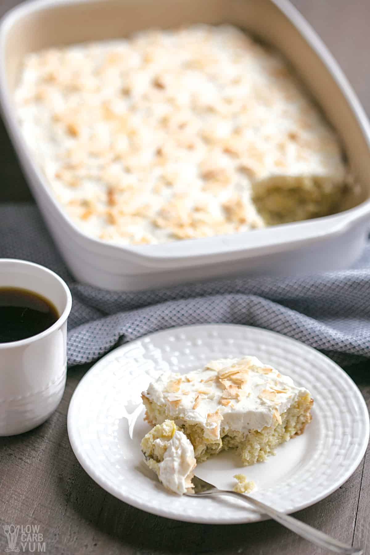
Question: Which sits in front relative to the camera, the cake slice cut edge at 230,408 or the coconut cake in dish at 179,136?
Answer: the cake slice cut edge

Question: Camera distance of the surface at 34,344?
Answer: 53.8 centimeters

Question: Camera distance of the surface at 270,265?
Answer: 65.8 centimeters

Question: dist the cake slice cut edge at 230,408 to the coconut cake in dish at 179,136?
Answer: 27.8 centimeters

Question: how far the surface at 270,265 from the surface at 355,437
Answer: 14.4 centimeters

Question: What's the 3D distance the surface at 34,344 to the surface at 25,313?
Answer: 3.4 centimeters

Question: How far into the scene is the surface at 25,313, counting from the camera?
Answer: 56.7 centimeters

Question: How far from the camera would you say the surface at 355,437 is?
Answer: 55.2 centimeters

